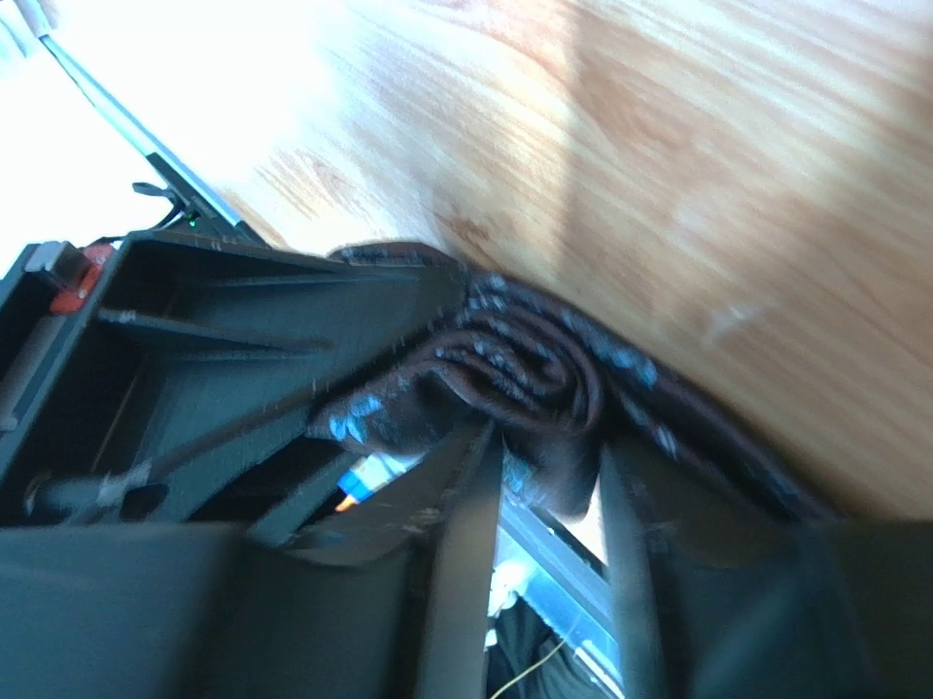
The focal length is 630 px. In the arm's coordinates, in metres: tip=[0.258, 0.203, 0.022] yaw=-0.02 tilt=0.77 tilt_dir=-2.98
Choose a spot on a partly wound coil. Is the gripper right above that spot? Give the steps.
Partly wound coil: pixel (524, 364)
Going straight down, the gripper lands at: (589, 384)
Offset right in the picture ≈ -0.006 m
Offset up in the picture ≈ 0.021 m
Picture right, in the arm's axes = (cos(yaw), sin(yaw)) = (cos(-0.02), sin(-0.02)) = (1.000, -0.020)
Picture up, in the arm's axes = (-sin(yaw), cos(yaw)) = (0.020, 1.000)
Move = offset right × picture right + offset up × picture up = -0.006 × (1.000, -0.020) + 0.021 × (0.020, 1.000) = (-0.006, 0.021) m
New position = tip + move = (0.258, 0.203) + (-0.006, 0.021) = (0.252, 0.224) m
Length of the move = √((-0.006)² + 0.021²) = 0.022 m
Lined up (within 0.02 m)? 0.022 ≥ 0.02, so no
